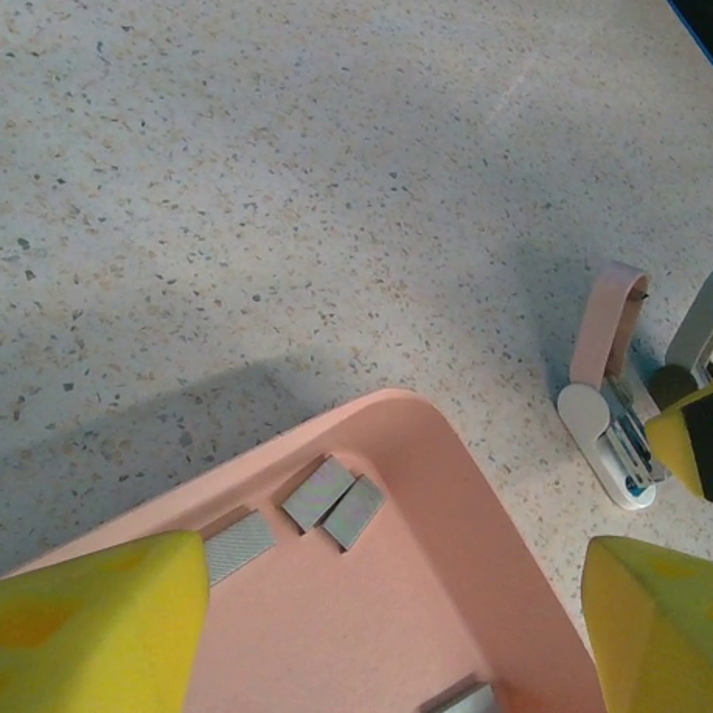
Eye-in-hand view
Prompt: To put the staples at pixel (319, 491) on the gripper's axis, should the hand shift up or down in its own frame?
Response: Down

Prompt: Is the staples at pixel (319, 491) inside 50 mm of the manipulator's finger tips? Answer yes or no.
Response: No

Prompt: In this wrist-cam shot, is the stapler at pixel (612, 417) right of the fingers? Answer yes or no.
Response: Yes

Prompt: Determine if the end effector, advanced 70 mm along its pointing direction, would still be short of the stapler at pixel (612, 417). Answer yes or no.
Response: Yes

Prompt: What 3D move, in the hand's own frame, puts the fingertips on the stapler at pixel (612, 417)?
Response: Right 98 mm, down 79 mm, forward 161 mm

